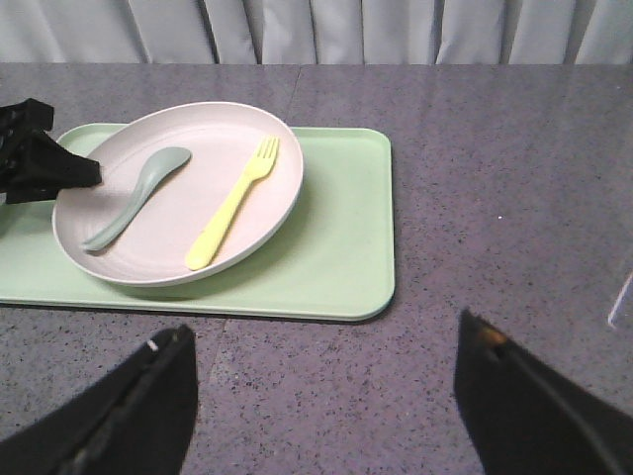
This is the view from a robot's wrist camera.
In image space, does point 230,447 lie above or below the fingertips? Below.
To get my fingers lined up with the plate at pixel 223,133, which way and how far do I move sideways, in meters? 0.104 m left.
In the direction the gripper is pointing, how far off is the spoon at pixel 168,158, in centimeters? Roughly 40.8 cm.
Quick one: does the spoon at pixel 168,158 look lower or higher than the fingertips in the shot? Higher.
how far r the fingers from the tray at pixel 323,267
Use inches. Roughly 11.5 in.
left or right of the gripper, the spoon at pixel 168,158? Left.
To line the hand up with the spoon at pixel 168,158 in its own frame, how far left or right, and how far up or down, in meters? 0.159 m left and 0.044 m down.
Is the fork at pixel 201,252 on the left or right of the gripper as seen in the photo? Left.
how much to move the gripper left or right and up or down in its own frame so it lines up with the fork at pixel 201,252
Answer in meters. 0.102 m left and 0.099 m down.
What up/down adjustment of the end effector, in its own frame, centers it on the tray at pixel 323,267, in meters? 0.105 m down.
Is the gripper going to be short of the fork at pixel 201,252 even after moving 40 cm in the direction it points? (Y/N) N.
